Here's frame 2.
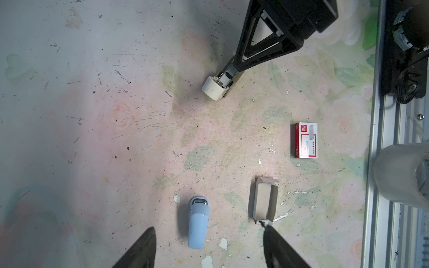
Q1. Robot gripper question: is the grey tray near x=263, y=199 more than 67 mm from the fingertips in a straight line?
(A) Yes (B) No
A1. (A) Yes

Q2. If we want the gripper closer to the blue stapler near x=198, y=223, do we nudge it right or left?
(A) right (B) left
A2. (B) left

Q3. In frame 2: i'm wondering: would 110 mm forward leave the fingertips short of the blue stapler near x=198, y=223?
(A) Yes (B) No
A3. (B) No

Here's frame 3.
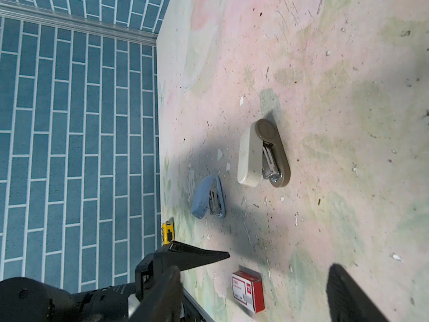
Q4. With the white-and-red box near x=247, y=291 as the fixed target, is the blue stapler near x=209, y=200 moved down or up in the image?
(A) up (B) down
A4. (B) down

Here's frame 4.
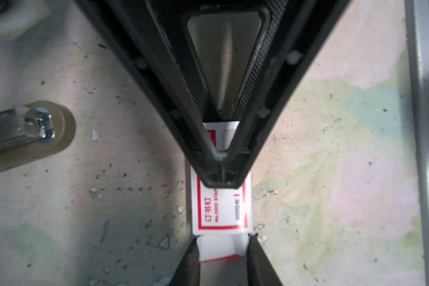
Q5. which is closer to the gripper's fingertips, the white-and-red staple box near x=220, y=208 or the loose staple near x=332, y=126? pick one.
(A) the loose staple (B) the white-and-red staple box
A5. (B) the white-and-red staple box

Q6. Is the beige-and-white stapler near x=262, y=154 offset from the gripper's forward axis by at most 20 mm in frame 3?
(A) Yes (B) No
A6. (B) No

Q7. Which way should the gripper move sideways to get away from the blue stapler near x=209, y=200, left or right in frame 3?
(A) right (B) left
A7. (A) right

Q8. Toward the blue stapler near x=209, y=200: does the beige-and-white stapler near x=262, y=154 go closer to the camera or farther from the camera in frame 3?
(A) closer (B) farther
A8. (B) farther

